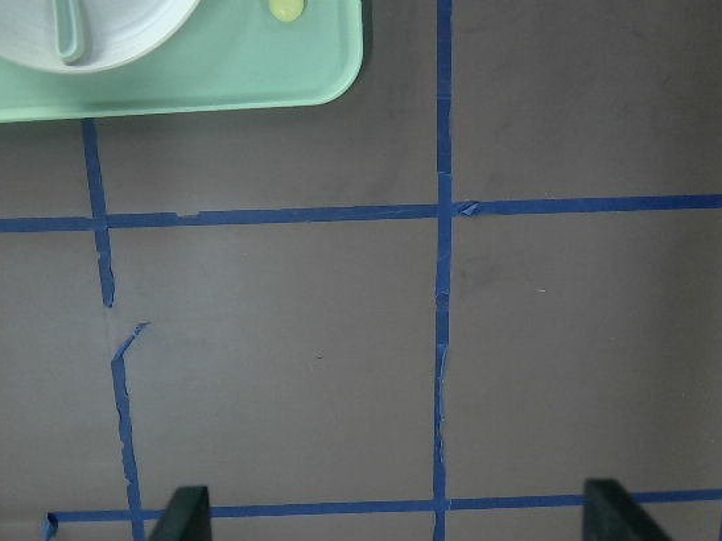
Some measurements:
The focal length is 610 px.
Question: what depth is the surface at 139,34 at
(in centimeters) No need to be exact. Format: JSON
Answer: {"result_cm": 40}

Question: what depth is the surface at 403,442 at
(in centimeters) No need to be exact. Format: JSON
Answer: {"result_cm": 48}

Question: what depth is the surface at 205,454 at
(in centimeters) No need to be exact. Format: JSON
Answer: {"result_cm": 48}

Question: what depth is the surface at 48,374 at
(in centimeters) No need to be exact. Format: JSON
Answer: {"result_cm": 46}

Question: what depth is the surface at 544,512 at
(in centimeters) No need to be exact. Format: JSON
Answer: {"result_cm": 50}

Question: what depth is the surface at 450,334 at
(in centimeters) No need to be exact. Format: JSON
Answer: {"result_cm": 46}

